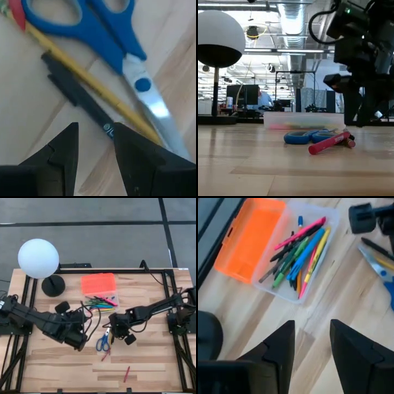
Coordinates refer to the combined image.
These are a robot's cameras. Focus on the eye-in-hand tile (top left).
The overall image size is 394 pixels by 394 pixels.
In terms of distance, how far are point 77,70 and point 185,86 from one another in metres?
0.086

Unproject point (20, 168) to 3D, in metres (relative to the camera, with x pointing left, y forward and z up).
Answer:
(0.016, 0.034, -0.014)

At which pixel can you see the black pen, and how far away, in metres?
(78, 98), 0.123 metres

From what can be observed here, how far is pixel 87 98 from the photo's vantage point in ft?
0.409

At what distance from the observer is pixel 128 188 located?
84mm

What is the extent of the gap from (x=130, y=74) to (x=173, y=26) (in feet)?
0.185

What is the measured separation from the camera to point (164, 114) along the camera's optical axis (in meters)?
0.131

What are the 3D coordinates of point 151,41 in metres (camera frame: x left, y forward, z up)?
(-0.040, 0.142, 0.044)

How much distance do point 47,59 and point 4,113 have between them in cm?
4.8

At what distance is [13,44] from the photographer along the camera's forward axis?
0.399ft

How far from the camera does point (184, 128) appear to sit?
142 millimetres

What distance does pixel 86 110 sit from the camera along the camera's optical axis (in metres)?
0.125

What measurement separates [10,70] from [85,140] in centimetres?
7.3

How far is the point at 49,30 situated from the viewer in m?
0.121

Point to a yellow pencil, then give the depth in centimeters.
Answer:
[86, 80], 12.6 centimeters

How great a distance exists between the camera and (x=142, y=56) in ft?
0.427

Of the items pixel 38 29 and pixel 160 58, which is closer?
pixel 38 29

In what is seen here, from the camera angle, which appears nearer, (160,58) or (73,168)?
(73,168)

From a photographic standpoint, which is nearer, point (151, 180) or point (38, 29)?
point (151, 180)
